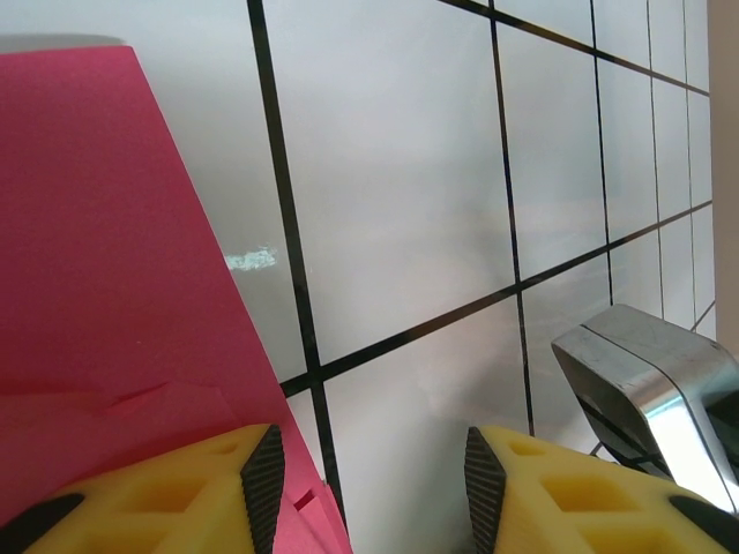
Looking at this photo, what's the depth of pixel (x=286, y=221)? A rough figure will do. 10 cm, roughly.
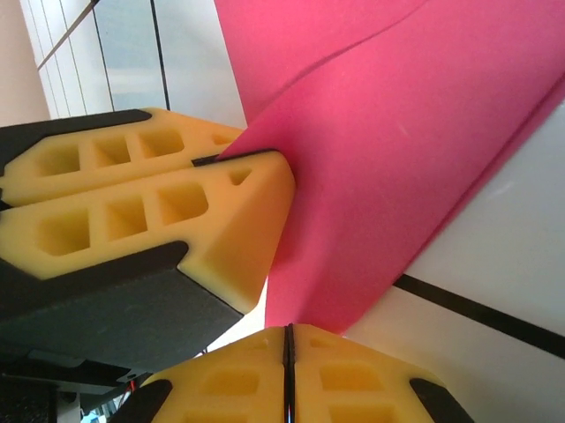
Looking at this photo, what's the depth of pixel (x=277, y=280)? A rough figure will do. 11 cm, roughly.
